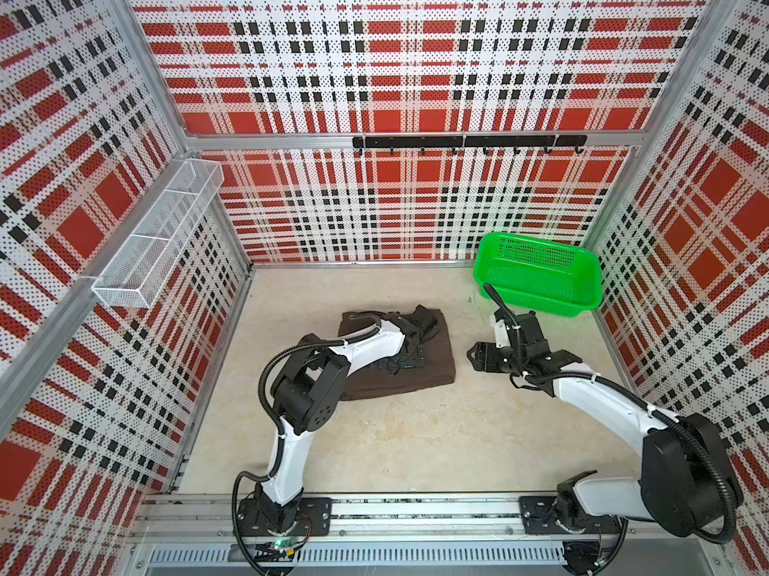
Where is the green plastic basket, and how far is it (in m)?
(554, 276), 1.195 m
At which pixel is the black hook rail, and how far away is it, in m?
(422, 142), 0.908 m
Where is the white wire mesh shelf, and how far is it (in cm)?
(136, 275), 70.2 cm
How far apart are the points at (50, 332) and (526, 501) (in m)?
0.929
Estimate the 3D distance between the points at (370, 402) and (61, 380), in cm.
60.8
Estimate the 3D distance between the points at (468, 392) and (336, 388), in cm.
49.2
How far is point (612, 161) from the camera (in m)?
0.991
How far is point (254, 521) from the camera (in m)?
0.740
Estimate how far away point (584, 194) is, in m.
1.081
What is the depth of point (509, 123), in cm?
91.3
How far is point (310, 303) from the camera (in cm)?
113.6
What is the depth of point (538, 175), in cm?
103.4
